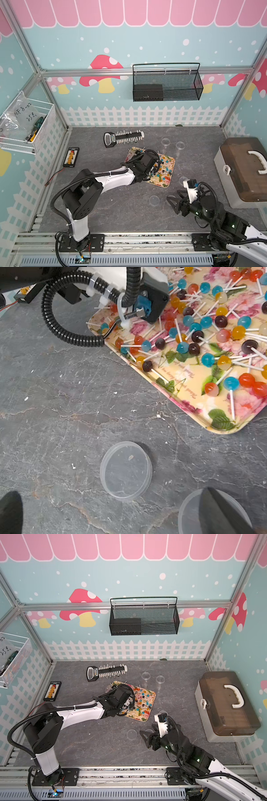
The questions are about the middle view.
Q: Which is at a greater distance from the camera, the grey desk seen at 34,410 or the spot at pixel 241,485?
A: The grey desk seen at 34,410.
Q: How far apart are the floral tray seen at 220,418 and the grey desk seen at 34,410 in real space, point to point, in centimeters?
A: 27.2 centimeters.
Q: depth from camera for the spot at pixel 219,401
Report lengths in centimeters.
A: 25.6 centimeters.
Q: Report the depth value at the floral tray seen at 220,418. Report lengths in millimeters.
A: 247 millimeters.
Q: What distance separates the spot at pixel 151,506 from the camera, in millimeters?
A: 232 millimeters.
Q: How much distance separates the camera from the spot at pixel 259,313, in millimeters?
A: 288 millimeters.
